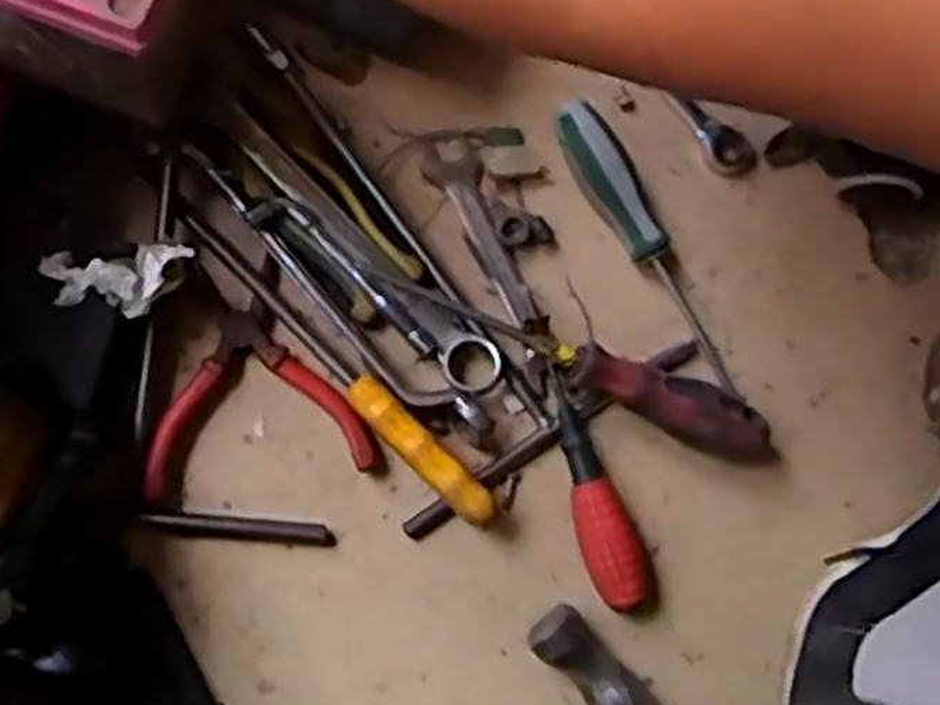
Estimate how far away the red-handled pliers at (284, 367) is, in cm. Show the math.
Opposite edges: (146, 459), (383, 459)
Real span across the line of sight ≈ 12.2 cm
Span in pixels = 383 - 146 = 237 px
Focal length ≈ 1020 px
Distance = focal length * real span / span in pixels = 1020 * 12.2 / 237 = 52.5 cm
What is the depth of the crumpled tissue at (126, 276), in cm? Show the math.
Opposite edges: (38, 269), (195, 255)
Real span across the line of sight ≈ 7.7 cm
Span in pixels = sqrt((195 - 38)^2 + (269 - 255)^2) = 158 px
Distance = focal length * real span / span in pixels = 1020 * 7.7 / 158 = 49.7 cm
